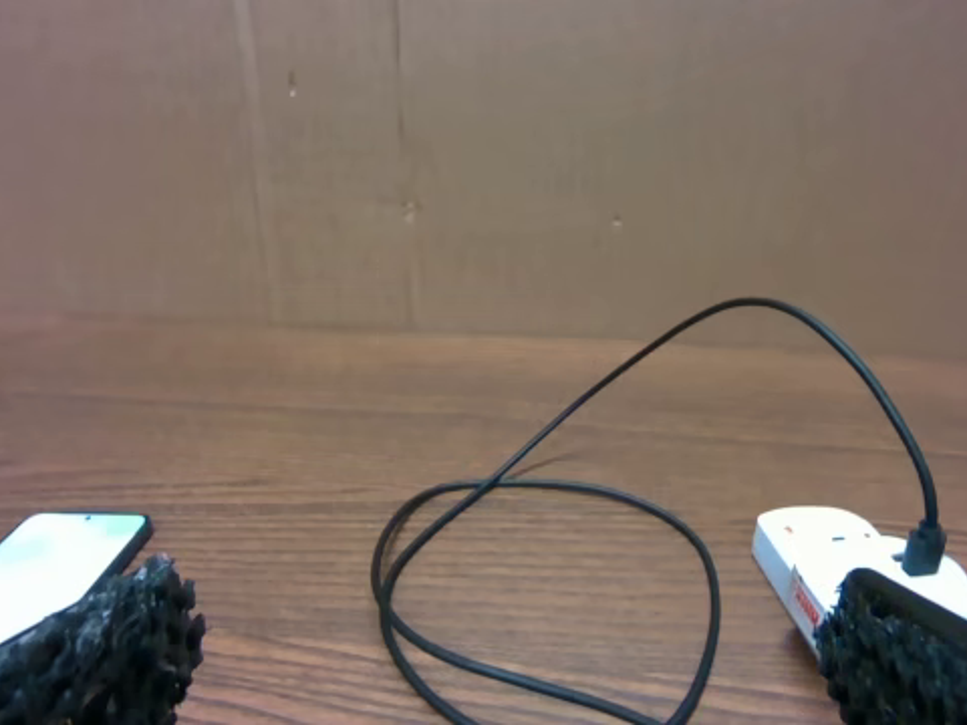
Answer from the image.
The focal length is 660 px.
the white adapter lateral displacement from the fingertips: right by 15 centimeters
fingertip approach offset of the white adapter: 19 centimeters
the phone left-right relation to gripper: left
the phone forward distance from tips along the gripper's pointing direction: 20 centimeters
